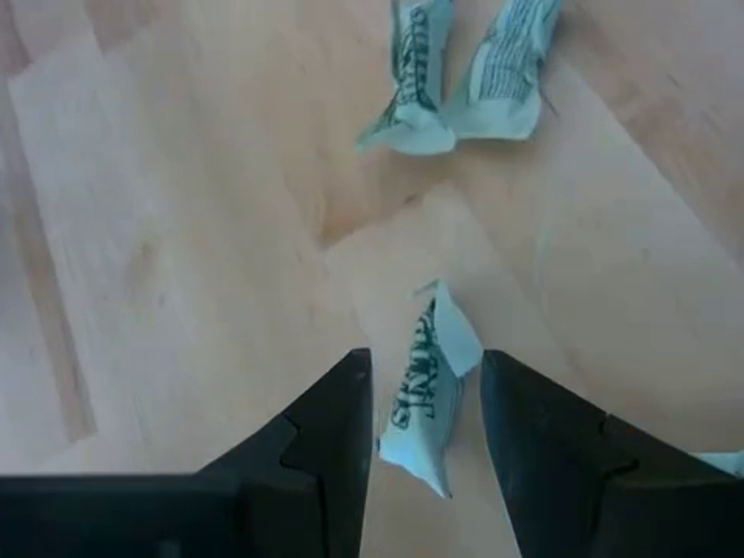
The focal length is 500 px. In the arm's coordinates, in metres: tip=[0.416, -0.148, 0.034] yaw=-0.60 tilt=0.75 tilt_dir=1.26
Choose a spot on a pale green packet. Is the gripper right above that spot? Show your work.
Pale green packet: pixel (411, 129)
Spot straight below the gripper: (435, 378)
Error right in the image ≈ -0.004 m
Error up in the image ≈ 0.068 m
Image right, in the arm's axes = (cos(yaw), sin(yaw)) = (cos(-0.60), sin(-0.60)) = (0.825, -0.565)
Image up, in the arm's axes = (-sin(yaw), cos(yaw)) = (0.565, 0.825)
Move = error right * image right + error up * image up = -0.004 * (0.825, -0.565) + 0.068 * (0.565, 0.825) = (0.035, 0.058) m
New position = tip + move = (0.416, -0.148) + (0.035, 0.058) = (0.451, -0.090) m
Distance to move = sqrt(0.035^2 + 0.058^2) = 0.068 m
Lined up (within 0.02 m)? 0.068 >= 0.02, so no
